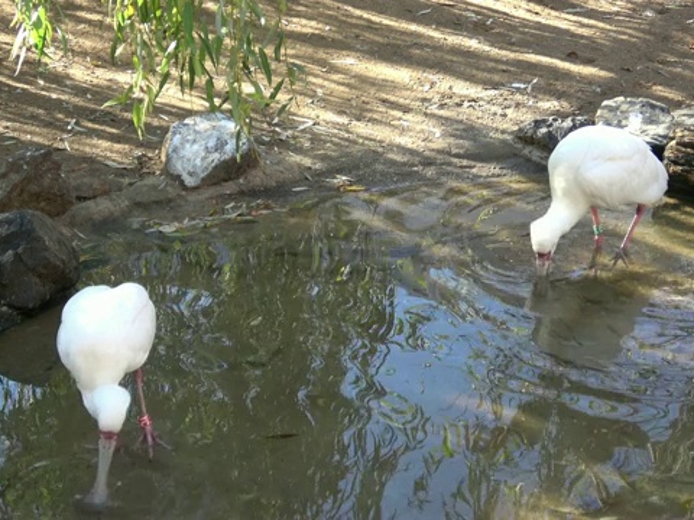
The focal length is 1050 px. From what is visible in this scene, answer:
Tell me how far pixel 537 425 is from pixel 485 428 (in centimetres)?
24

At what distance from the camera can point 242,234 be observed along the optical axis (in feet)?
21.5

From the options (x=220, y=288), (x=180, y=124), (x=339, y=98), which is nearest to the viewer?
(x=220, y=288)

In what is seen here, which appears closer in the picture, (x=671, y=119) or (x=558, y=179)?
(x=558, y=179)

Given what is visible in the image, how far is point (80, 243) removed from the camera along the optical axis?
21.1 ft

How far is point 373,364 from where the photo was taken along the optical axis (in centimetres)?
517

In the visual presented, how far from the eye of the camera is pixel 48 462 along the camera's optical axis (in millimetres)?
4472

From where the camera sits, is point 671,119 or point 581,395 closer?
point 581,395

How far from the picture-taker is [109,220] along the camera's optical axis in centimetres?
672

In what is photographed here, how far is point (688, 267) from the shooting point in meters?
6.13

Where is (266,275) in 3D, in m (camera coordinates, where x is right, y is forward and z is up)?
(-0.46, 6.08, -0.09)

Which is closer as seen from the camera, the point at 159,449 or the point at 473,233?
the point at 159,449

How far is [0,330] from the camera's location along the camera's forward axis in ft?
18.1

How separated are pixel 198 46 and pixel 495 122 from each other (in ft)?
13.3

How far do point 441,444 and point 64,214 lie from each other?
10.6 ft

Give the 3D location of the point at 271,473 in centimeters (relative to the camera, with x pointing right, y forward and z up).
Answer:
(-32, 441, -89)

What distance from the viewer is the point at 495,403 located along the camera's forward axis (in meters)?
4.83

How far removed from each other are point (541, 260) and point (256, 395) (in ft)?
6.49

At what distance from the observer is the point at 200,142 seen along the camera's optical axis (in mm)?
7139

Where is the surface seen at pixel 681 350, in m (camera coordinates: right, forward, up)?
(1.69, 5.24, -0.46)

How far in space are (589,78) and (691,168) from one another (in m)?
2.41

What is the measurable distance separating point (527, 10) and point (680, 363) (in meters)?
6.15

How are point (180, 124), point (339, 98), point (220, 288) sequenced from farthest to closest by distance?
point (339, 98) > point (180, 124) > point (220, 288)
